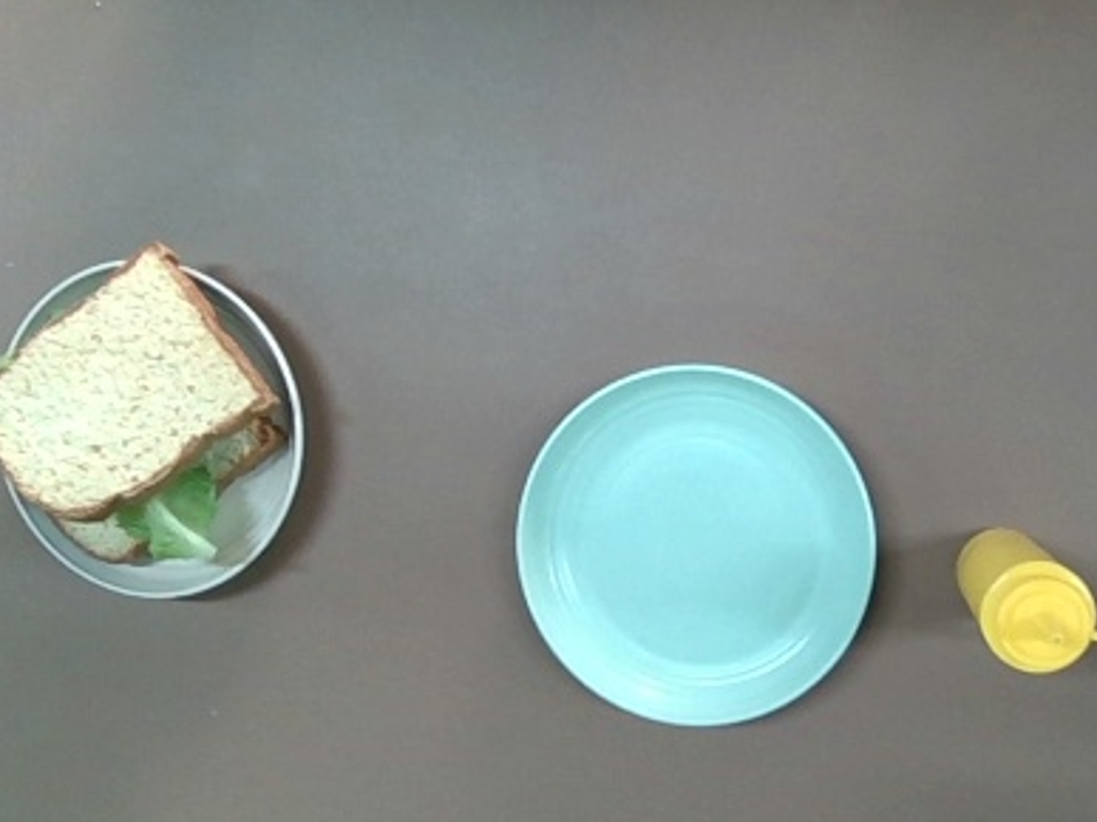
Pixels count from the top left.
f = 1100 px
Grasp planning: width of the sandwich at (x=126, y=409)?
14.2 cm

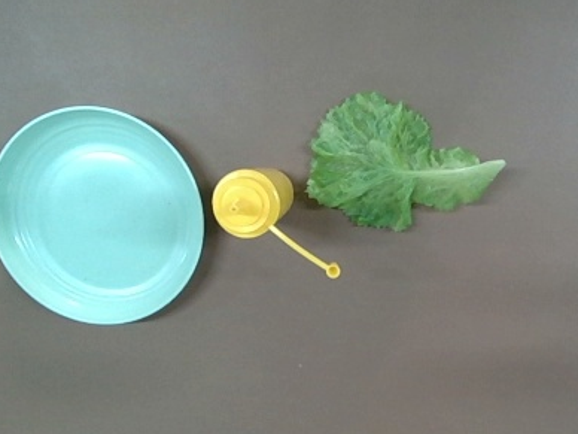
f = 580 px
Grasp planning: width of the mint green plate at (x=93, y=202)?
19.8 cm

